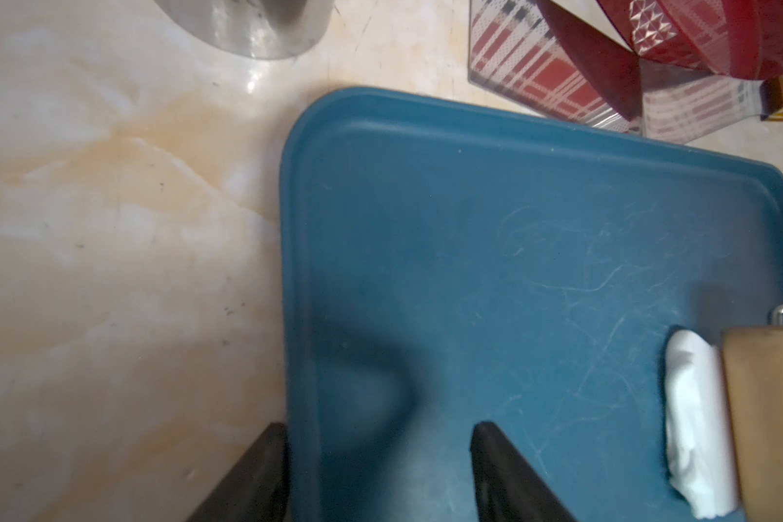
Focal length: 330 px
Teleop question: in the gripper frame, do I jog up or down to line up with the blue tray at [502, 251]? up
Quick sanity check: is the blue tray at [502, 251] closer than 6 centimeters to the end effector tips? no
